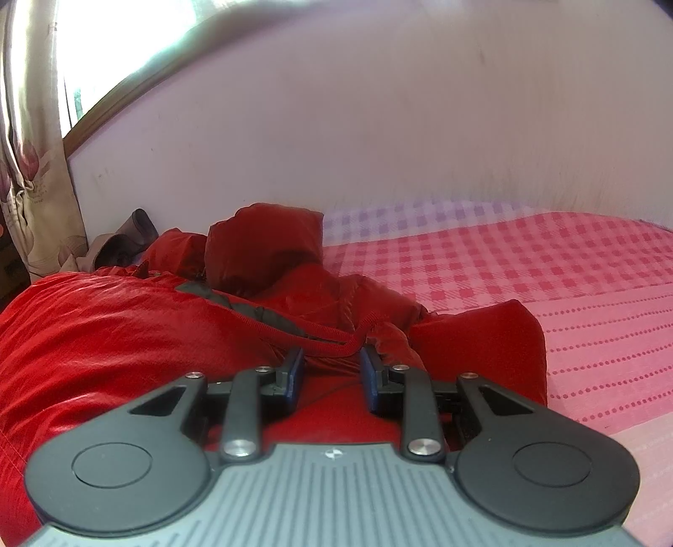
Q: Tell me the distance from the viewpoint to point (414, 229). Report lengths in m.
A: 0.362 m
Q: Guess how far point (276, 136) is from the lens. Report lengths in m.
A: 0.405 m
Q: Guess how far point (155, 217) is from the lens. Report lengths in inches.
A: 21.2 in
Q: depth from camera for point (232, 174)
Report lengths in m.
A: 0.452 m
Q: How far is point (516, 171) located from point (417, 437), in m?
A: 0.392 m
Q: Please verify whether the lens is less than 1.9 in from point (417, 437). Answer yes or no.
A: no
